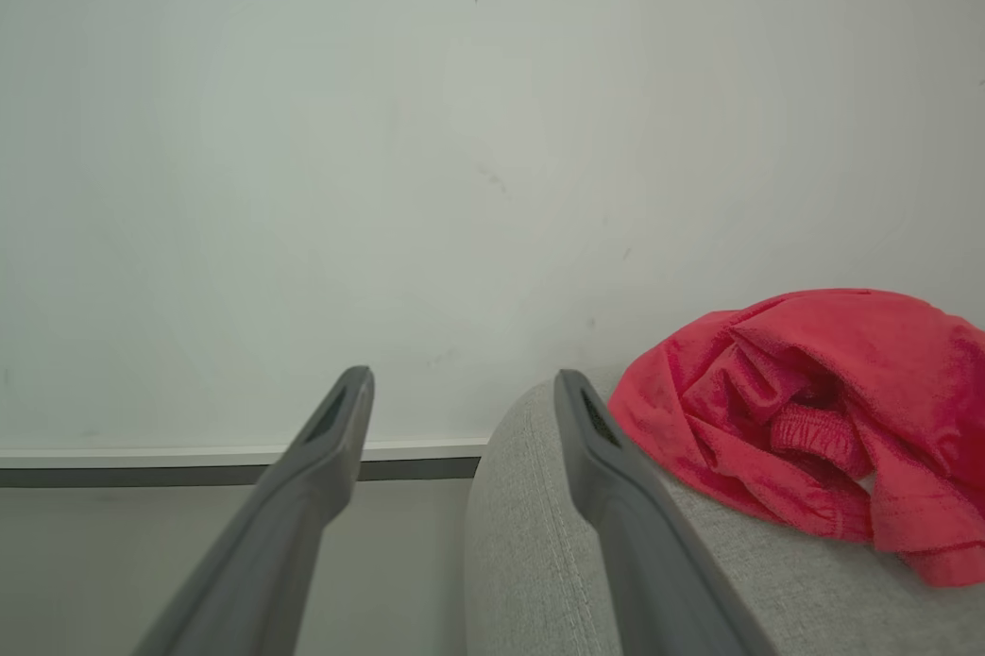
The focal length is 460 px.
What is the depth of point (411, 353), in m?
0.58
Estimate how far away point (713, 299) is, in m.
0.56
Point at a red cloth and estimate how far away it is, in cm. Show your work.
Pixel: (825, 388)
Edges: (816, 535), (908, 297)
Apparent span = √((908 − 816)² + (535 − 297)²) = 255 px
Actual span ≈ 10.7 cm
Distance from the camera = focal length × actual span ÷ apparent span = 460 × 10.7 ÷ 255 = 19.3 cm
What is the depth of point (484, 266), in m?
0.53
